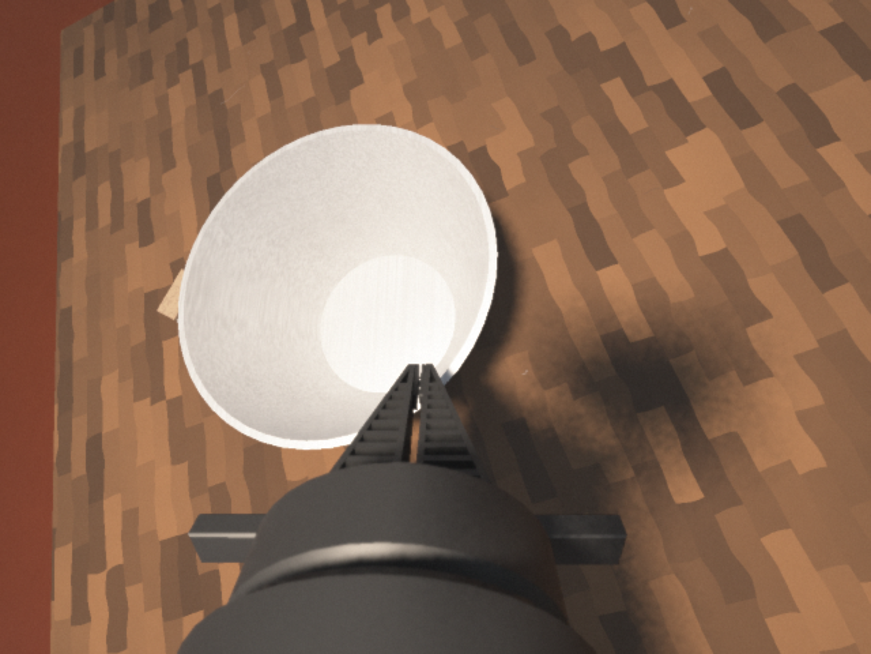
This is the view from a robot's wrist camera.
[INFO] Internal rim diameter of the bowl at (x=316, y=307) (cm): 15.3
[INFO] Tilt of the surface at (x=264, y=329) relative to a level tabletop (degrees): 67
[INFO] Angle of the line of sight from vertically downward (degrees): 22
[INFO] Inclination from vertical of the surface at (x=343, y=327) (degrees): 90
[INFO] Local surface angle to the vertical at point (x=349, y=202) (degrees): 22
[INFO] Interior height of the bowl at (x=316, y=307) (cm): 7.9
